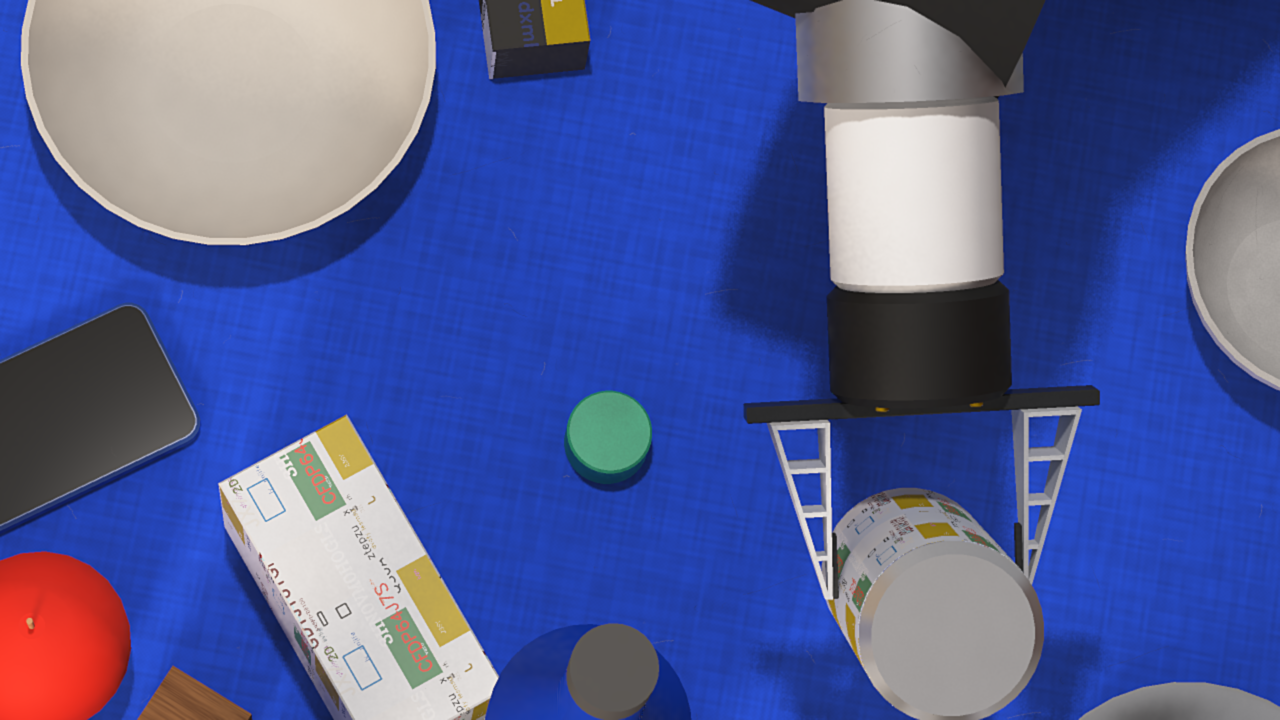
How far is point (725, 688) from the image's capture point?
141.8 centimetres

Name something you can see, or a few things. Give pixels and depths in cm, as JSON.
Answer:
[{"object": "bowl", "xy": [228, 106], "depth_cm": 146.6}]

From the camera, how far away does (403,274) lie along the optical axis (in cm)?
145.6

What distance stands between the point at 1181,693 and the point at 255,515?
15.85 inches

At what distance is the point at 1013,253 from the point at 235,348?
0.348m

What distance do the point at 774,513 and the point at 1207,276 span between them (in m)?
0.222

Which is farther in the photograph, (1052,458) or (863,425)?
(863,425)

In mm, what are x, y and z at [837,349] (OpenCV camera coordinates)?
(71, -4, 1199)

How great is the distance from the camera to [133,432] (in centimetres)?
141.7

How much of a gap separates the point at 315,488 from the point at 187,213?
15.9 cm

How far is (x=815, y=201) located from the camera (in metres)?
1.482

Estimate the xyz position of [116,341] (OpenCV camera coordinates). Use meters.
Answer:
(-0.225, -0.008, 1.428)

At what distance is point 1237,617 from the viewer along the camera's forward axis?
1446mm

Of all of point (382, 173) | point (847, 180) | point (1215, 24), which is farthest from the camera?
point (1215, 24)

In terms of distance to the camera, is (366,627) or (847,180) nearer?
(847,180)

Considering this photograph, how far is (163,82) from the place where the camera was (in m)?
1.467

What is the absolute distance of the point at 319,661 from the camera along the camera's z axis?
1327mm

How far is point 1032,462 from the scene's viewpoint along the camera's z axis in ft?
4.783
